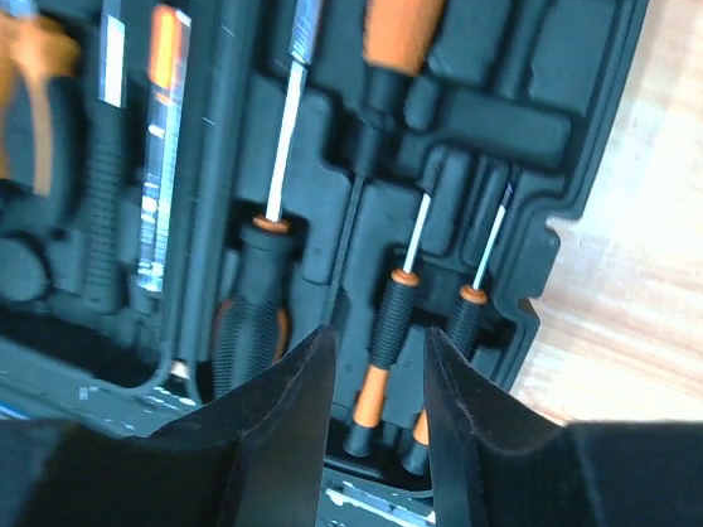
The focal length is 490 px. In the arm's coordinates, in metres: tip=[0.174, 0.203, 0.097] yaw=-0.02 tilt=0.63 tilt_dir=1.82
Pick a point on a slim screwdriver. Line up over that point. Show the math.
Slim screwdriver: at (391, 329)
Going straight down, the gripper lands at: (411, 284)
Gap right in the picture ≈ -0.009 m
Gap up in the picture ≈ -0.021 m
Picture right, in the arm's axes = (cos(yaw), sin(yaw)) = (cos(-0.02), sin(-0.02)) = (1.000, -0.020)
Picture up, in the arm's axes = (-sin(yaw), cos(yaw)) = (0.020, 1.000)
Move = gap right × picture right + gap up × picture up = -0.009 × (1.000, -0.020) + (-0.021) × (0.020, 1.000) = (-0.009, -0.021) m
New position = tip + move = (0.174, 0.203) + (-0.009, -0.021) = (0.165, 0.182) m
Length of the move = √((-0.009)² + (-0.021)²) = 0.023 m
Already lined up (within 0.02 m)? 0.023 ≥ 0.02, so no
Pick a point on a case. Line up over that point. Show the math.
Case: at (513, 98)
Going straight down, the gripper lands at: (411, 284)
Gap right in the picture ≈ 0.038 m
Gap up in the picture ≈ 0.074 m
Picture right, in the arm's axes = (cos(yaw), sin(yaw)) = (cos(-0.02), sin(-0.02)) = (1.000, -0.020)
Picture up, in the arm's axes = (-sin(yaw), cos(yaw)) = (0.020, 1.000)
Move = gap right × picture right + gap up × picture up = 0.038 × (1.000, -0.020) + 0.074 × (0.020, 1.000) = (0.039, 0.073) m
New position = tip + move = (0.174, 0.203) + (0.039, 0.073) = (0.213, 0.276) m
Length of the move = √(0.039² + 0.073²) = 0.083 m
Already lined up (within 0.02 m)? 0.083 ≥ 0.02, so no
